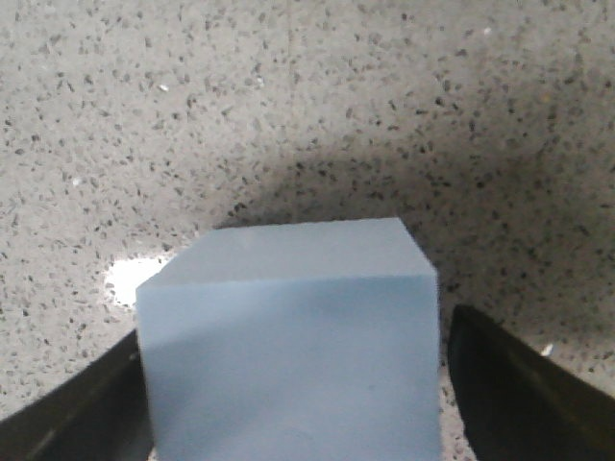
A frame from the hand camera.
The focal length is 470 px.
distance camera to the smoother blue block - 9.3 cm
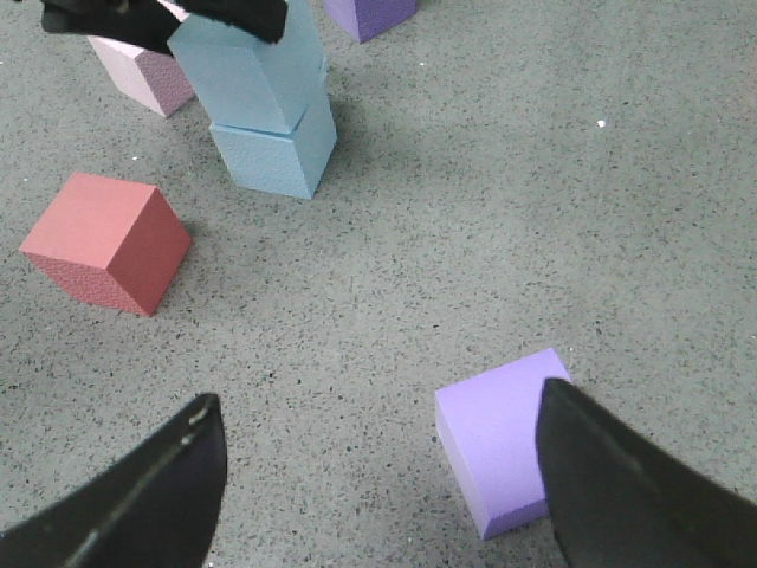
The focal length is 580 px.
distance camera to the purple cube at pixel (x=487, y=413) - 26.4 cm
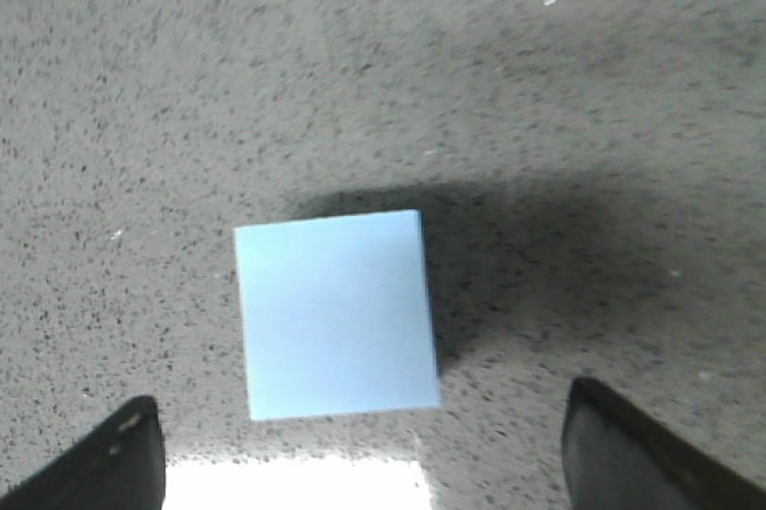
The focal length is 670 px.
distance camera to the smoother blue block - 21.3 cm
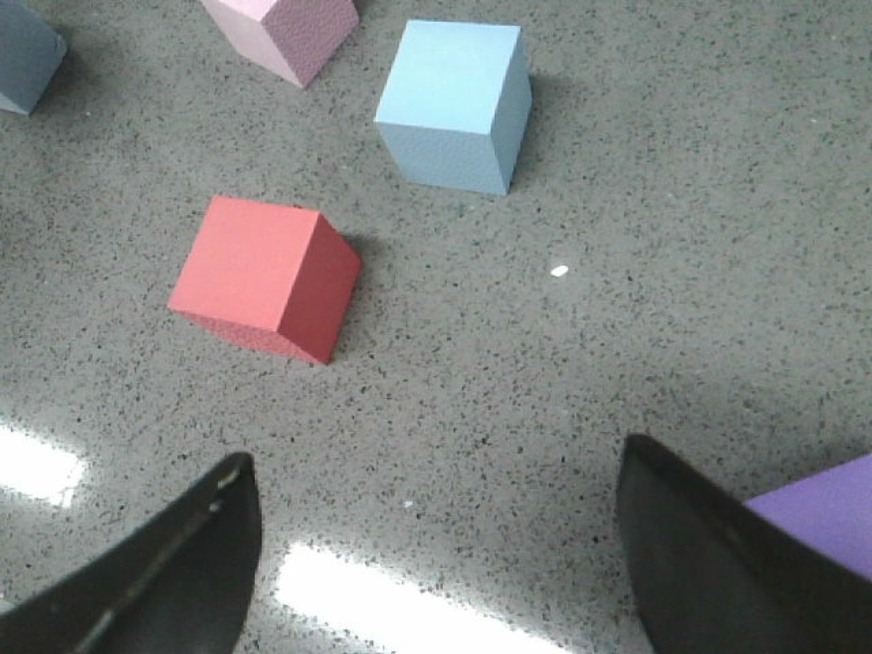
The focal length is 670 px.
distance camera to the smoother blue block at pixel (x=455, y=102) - 31.7 cm
